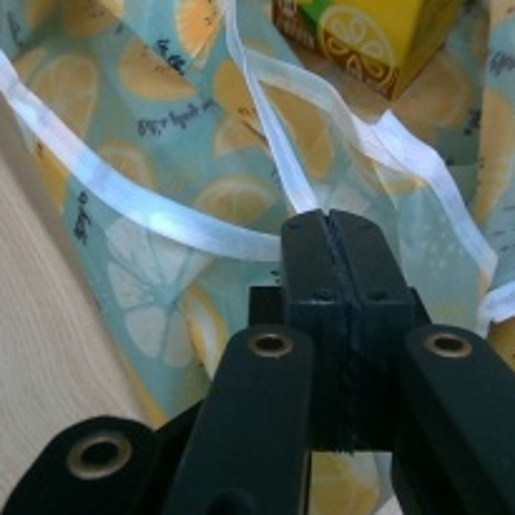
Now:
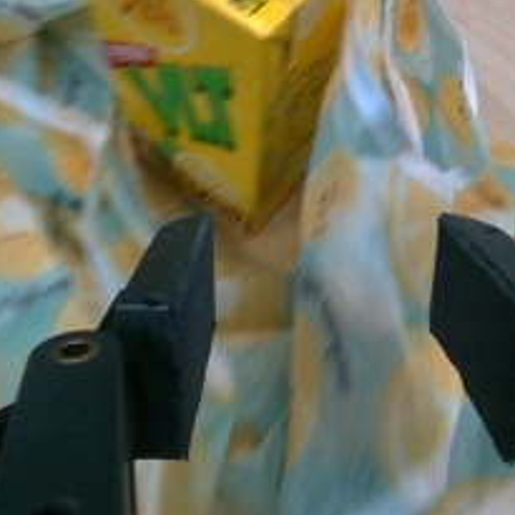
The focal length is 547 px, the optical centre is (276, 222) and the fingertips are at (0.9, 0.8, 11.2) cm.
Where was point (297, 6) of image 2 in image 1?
out of view
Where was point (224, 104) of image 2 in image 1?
out of view
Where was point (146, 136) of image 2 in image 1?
[293, 0]
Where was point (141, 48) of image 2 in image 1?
out of view
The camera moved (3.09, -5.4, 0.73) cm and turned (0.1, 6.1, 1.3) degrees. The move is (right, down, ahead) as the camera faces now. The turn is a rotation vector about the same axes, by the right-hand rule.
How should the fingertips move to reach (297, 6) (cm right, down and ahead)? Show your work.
Same point in image 1: out of view, so can't triangulate
Depth ≈ 12.4 cm
Right of the camera = (x - centre x) * depth / focal length = (297 - 276) * 12.4 / 547 = 0.5 cm
Down from the camera = (y - centre y) * depth / focal length = (6 - 222) * 12.4 / 547 = -4.9 cm
From the fingertips = (right, down, depth) - fingertips = (0.5, -4.9, 12.4) - (0.9, 0.8, 11.2) = (-0.4, -5.7, 1.2) cm
Between the fingers? no
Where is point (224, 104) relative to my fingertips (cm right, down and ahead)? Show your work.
Same point in image 1: out of view, so can't triangulate
Depth ≈ 15.2 cm
Right of the camera = (x - centre x) * depth / focal length = (224 - 276) * 15.2 / 547 = -1.4 cm
Down from the camera = (y - centre y) * depth / focal length = (104 - 222) * 15.2 / 547 = -3.3 cm
From the fingertips = (right, down, depth) - fingertips = (-1.4, -3.3, 15.2) - (0.9, 0.8, 11.2) = (-2.3, -4.1, 4.0) cm
Between the fingers? no
